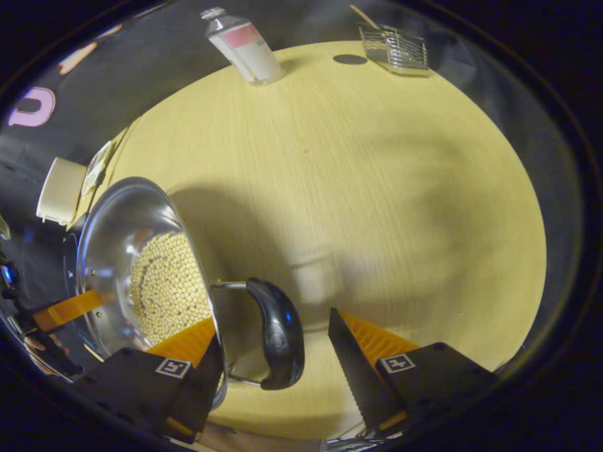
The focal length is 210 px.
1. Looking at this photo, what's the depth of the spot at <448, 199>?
Roughly 14.3 cm.
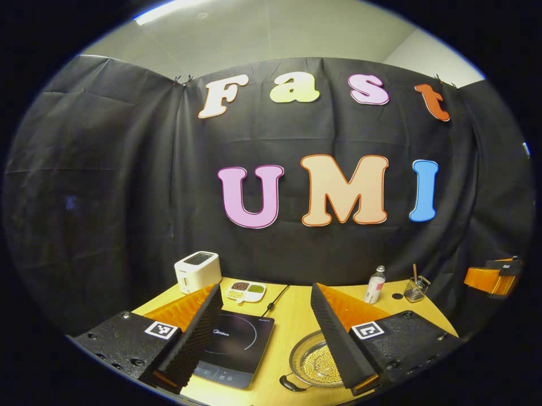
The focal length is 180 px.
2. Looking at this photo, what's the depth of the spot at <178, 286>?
Roughly 67.3 cm.
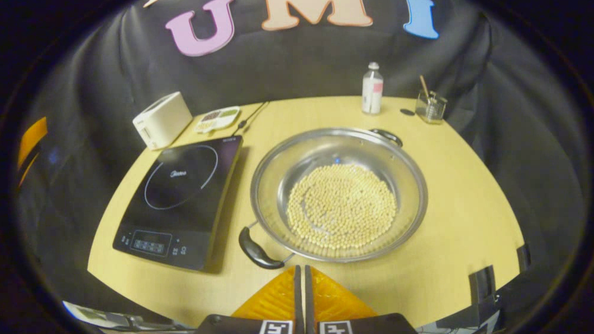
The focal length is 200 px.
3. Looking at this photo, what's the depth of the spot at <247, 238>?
Roughly 21.4 cm.
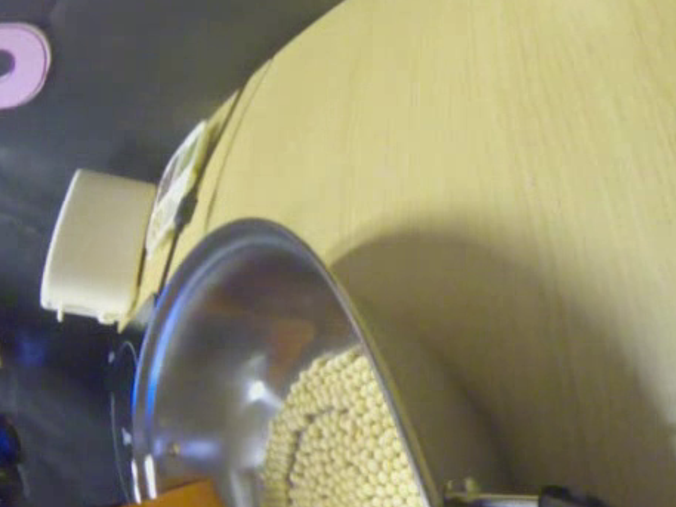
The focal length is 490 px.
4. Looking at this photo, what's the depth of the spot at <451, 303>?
Roughly 19.2 cm.
